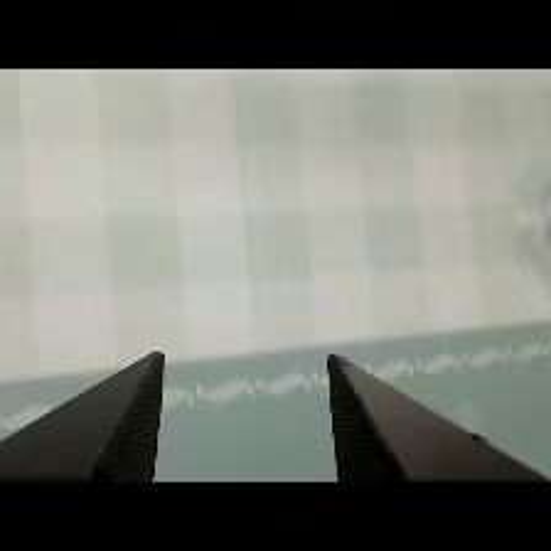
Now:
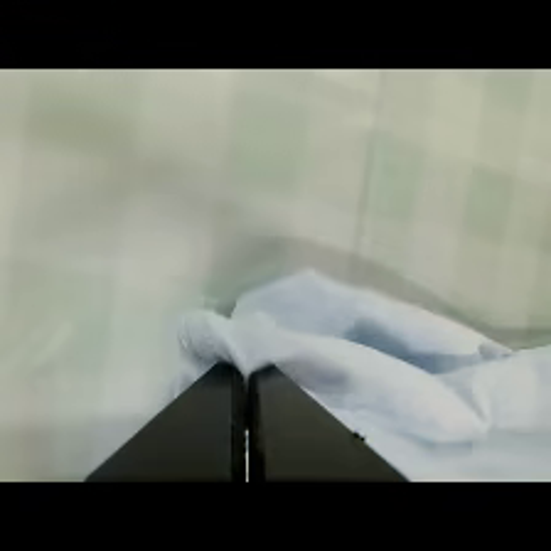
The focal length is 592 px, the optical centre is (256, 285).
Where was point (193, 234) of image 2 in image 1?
[87, 188]
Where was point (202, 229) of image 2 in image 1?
[95, 184]
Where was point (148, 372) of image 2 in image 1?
[71, 297]
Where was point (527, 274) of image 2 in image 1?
[452, 172]
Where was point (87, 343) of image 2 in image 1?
[15, 279]
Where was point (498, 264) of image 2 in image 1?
[411, 168]
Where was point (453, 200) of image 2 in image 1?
[339, 122]
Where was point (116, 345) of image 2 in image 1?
[39, 279]
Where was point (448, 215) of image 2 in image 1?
[337, 135]
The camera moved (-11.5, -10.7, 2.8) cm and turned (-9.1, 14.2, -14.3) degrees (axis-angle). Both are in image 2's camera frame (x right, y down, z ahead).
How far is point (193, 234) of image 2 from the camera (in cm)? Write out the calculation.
Match in image 1: (87, 188)
Lens distortion: small
Corrected for the turn = (87, 188) rotated by (9.1, -14.2, 14.3) degrees = (-51, 6)
Disparity in x = -51 − 193 = -244 px
Pixels from centre = -51 − 256 = -307 px
Depth = (focal length × move right − pixels from centre × move ahead) ÷ disparity = (592 × (-11.5) − (-307) × 2.8) ÷ (-244) = (-6808 − (-859.6)) ÷ (-244) = -5948.4 ÷ (-244) = 24.4 cm
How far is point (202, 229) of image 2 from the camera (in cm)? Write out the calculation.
Match in image 1: (95, 184)
Lens distortion: small
Corrected for the turn = (95, 184) rotated by (9.1, -14.2, 14.3) degrees = (-40, 5)
Disparity in x = -40 − 202 = -242 px
Pixels from centre = -40 − 256 = -296 px
Depth = (focal length × move right − pixels from centre × move ahead) ÷ disparity = (592 × (-11.5) − (-296) × 2.8) ÷ (-242) = (-6808 − (-828.8)) ÷ (-242) = -5979.2 ÷ (-242) = 24.7 cm
